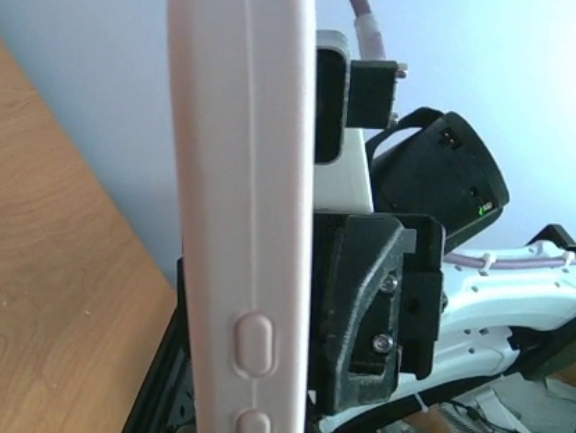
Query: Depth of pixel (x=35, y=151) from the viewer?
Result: 58.6 cm
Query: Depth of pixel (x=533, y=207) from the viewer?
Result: 76.6 cm
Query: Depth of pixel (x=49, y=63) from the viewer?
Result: 70.2 cm
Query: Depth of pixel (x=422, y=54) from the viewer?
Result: 71.2 cm
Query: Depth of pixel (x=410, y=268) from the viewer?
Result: 22.0 cm
